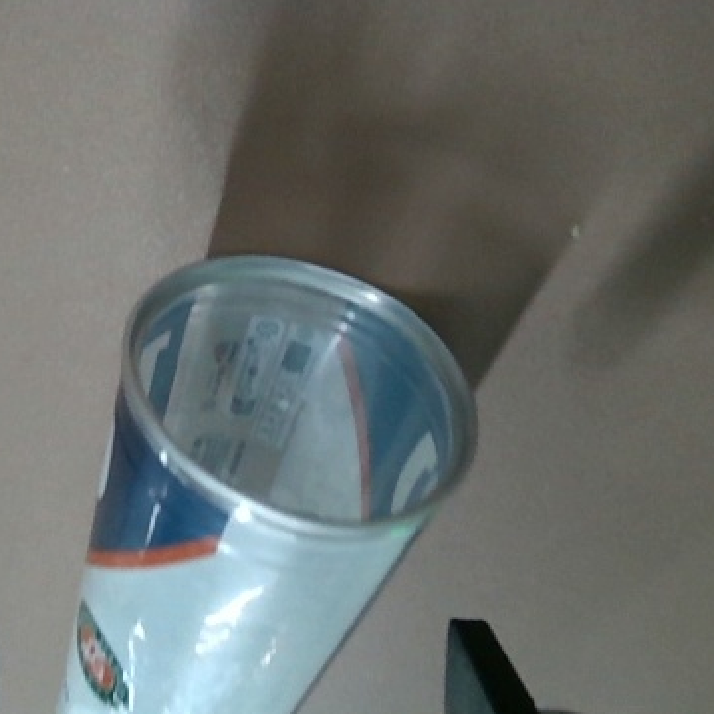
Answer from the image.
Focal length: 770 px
In the image from the wrist camera, what shift lines the gripper up on the can (centimetres)? Answer in a sentence.
=> The alignment correction needed for the can in the gripper frame is 1.7 cm to the right and 3.9 cm up.
How far forward until the jaws are level with the can (centimetres)? Answer in a sentence.
=> Moving straight along its axis, the tool tip reaches the level of the can after 5.6 cm.
